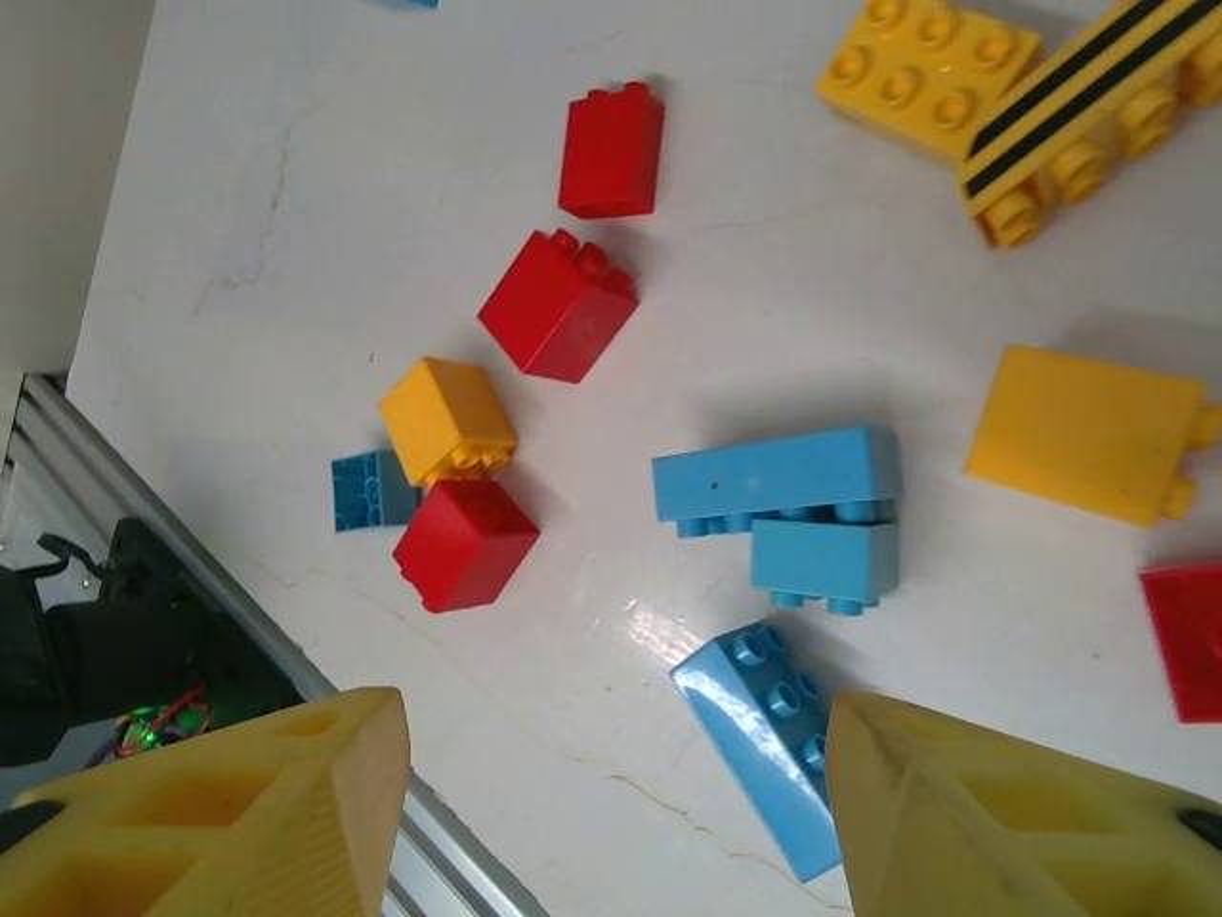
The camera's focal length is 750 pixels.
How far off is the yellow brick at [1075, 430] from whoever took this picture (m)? Roughly 0.162 m.
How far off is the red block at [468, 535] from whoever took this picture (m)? Roughly 0.264 m.
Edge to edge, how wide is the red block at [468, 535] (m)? Roughly 0.042 m.
